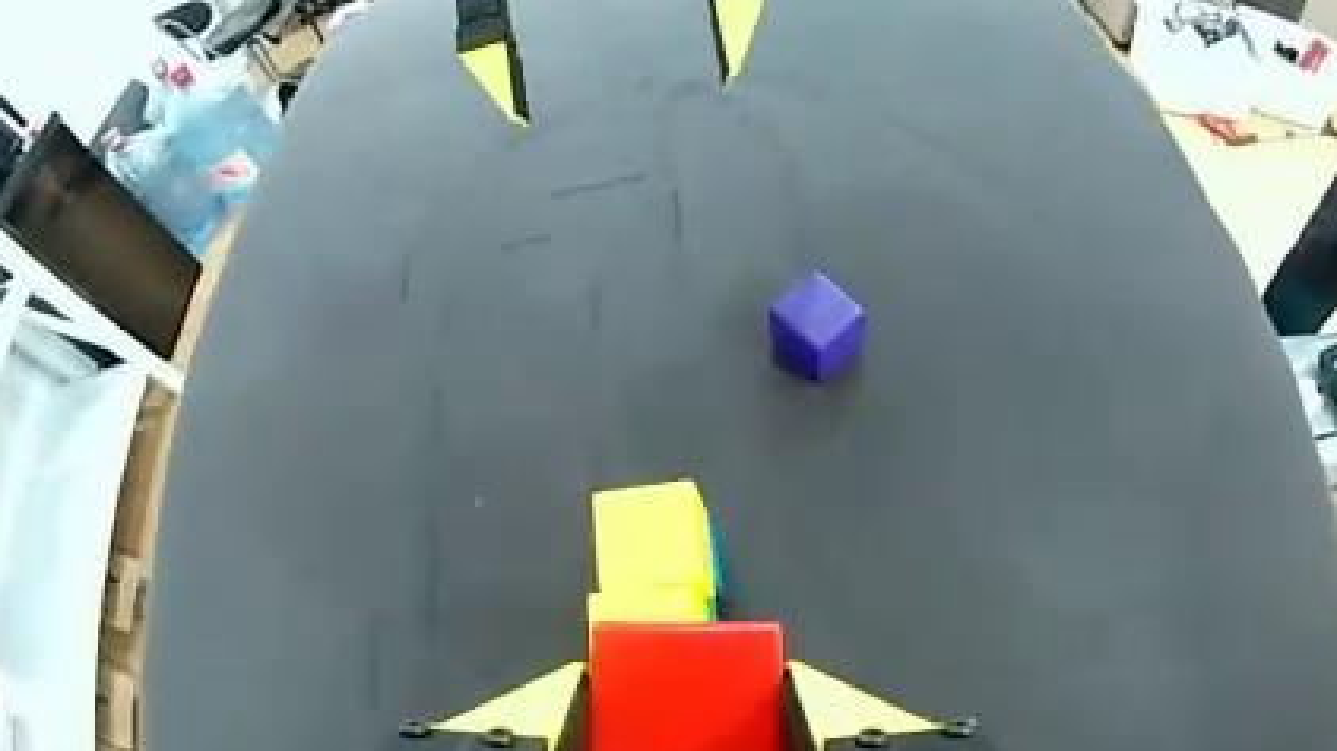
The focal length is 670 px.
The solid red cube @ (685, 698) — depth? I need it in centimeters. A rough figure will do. It's 10 centimeters away.
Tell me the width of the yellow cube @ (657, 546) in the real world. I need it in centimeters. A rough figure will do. I'd say 3 centimeters.
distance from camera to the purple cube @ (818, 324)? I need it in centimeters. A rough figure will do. It's roughly 28 centimeters from the lens.
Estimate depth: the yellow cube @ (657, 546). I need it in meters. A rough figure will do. Depth: 0.19 meters.
